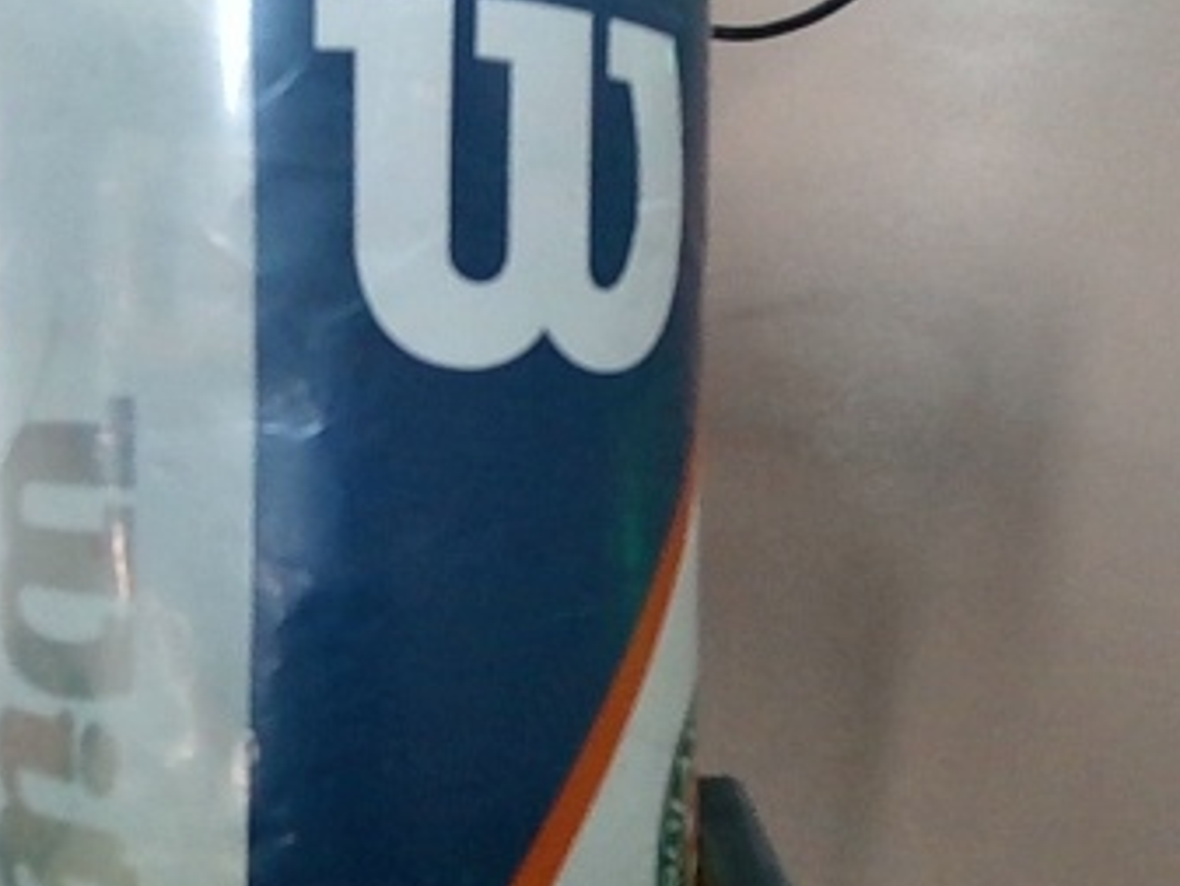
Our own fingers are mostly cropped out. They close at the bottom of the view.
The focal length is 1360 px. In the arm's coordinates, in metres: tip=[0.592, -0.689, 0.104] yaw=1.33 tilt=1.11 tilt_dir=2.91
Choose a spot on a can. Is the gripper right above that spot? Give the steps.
Can: pixel (341, 201)
Where the gripper would land: (342, 878)
Gap right in the image ~ 0.007 m
Gap up in the image ~ -0.011 m (measured in the arm's xy plane; from this camera angle, the point appears above the landing spot)
Image right, in the arm's axes = (cos(yaw), sin(yaw)) = (cos(1.33), sin(1.33)) = (0.238, 0.971)
Image up, in the arm's axes = (-sin(yaw), cos(yaw)) = (-0.971, 0.238)
Move = gap right * image right + gap up * image up = 0.007 * (0.238, 0.971) + (-0.011) * (-0.971, 0.238) = (0.012, 0.004) m
Goal = tip + move = (0.592, -0.689) + (0.012, 0.004) = (0.604, -0.685) m
Length of the move = sqrt(0.012**2 + 0.004**2) = 0.013 m
Lined up (within 0.02 m)? 0.013 < 0.02, so yes
